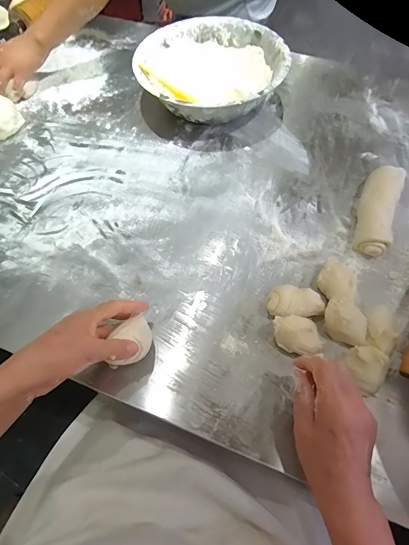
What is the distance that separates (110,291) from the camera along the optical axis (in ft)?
1.669

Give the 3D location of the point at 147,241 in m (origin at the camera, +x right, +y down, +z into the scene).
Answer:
(-0.090, -0.049, 0.550)

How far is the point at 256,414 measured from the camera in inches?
16.93

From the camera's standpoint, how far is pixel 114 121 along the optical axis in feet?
2.253

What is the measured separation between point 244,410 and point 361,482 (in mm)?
151

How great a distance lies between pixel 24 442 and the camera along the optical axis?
1135mm

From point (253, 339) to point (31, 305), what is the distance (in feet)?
1.050

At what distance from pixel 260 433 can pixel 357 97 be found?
659mm

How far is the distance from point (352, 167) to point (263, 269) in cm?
27.2

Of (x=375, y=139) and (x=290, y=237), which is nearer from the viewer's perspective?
(x=290, y=237)

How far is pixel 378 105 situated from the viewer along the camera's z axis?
0.687m

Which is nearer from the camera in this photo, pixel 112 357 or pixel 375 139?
pixel 112 357

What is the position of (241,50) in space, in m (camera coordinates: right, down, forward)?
(0.077, -0.458, 0.720)

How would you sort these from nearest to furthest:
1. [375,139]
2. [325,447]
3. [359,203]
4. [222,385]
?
[325,447]
[222,385]
[359,203]
[375,139]

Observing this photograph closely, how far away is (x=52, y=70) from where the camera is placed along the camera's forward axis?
2.501 feet

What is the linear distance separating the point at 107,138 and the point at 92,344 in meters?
0.449

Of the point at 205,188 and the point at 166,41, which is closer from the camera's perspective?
the point at 205,188

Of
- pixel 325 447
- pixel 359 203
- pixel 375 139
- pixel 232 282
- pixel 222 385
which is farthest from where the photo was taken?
pixel 375 139

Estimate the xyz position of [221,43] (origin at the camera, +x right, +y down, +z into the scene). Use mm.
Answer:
(36, -480, 729)

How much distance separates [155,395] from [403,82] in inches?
30.28

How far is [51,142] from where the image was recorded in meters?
0.663

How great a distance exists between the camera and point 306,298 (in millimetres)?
463

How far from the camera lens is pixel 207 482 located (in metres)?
0.457
